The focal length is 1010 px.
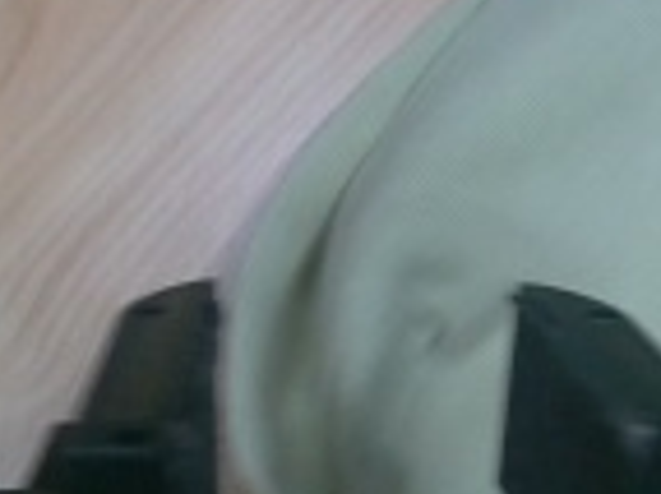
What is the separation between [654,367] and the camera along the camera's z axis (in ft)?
0.288

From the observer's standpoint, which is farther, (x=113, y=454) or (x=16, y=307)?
(x=16, y=307)

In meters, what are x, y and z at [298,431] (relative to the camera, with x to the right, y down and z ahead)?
(-0.005, 0.026, 0.138)

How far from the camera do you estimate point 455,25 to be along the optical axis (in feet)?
0.587

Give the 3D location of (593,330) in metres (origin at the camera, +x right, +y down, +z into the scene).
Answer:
(0.025, 0.008, 0.096)

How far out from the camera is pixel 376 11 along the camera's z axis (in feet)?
0.599

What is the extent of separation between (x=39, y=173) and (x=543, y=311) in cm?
9.8

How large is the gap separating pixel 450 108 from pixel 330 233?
0.096 ft

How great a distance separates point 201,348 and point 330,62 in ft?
0.301

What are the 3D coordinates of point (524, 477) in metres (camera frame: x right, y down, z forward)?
(0.019, 0.023, 0.097)

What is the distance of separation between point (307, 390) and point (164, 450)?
0.066 meters

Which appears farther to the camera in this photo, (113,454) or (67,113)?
(67,113)

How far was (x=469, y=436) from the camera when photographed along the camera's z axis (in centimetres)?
13.3

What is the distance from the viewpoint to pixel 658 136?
0.531ft

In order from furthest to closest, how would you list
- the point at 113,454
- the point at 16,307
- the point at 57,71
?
the point at 57,71
the point at 16,307
the point at 113,454

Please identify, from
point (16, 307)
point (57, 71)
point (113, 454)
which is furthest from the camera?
point (57, 71)

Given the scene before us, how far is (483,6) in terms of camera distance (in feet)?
0.590

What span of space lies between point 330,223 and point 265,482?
4.2cm

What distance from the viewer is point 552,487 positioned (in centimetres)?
9.0

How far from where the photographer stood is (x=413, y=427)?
0.132m

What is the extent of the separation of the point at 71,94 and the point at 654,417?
4.88 inches

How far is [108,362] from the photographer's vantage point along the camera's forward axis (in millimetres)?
92
